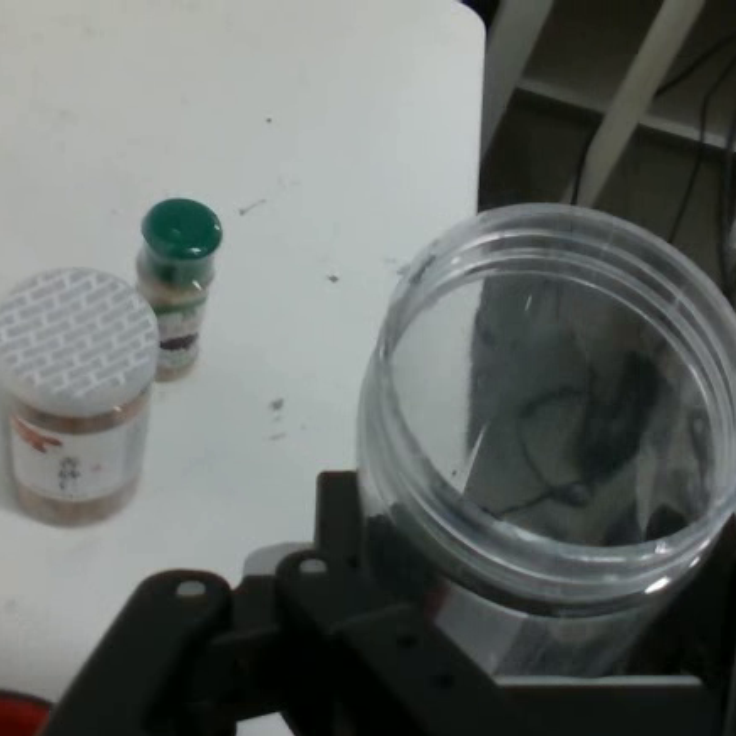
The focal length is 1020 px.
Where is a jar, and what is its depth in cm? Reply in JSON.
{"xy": [75, 330], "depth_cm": 40.7}
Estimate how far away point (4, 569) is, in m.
0.469
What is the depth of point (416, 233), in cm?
64.2
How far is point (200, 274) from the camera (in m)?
0.479
